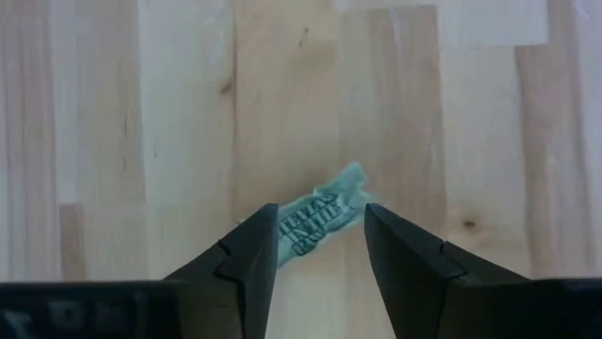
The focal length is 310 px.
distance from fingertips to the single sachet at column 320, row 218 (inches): 0.5
